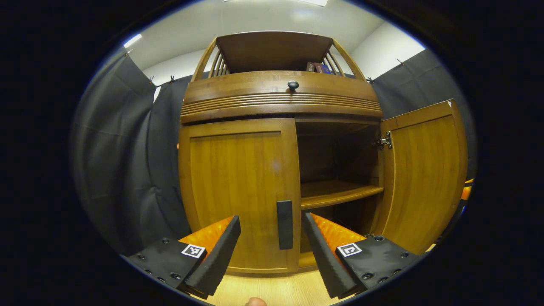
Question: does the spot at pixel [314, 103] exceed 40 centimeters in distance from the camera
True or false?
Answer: false

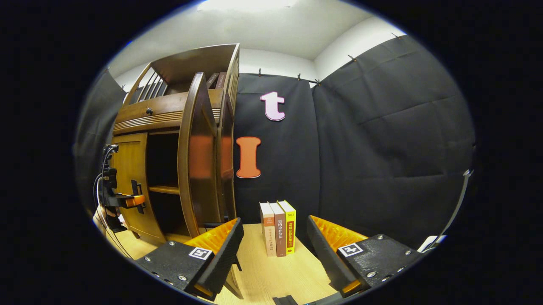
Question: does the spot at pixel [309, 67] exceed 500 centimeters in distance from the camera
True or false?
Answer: false

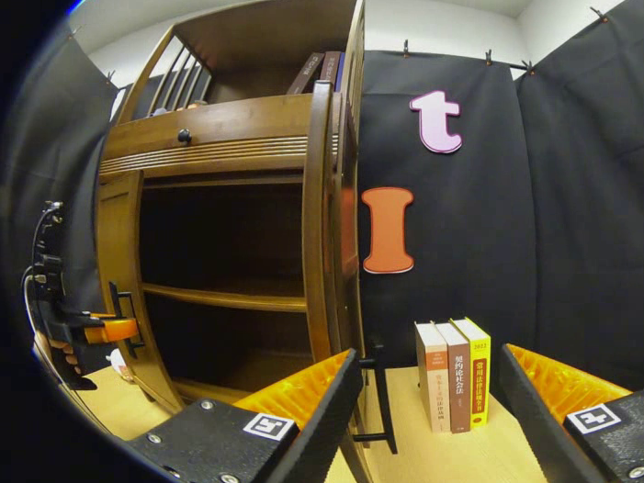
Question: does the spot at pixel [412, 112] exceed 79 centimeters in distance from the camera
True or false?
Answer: true

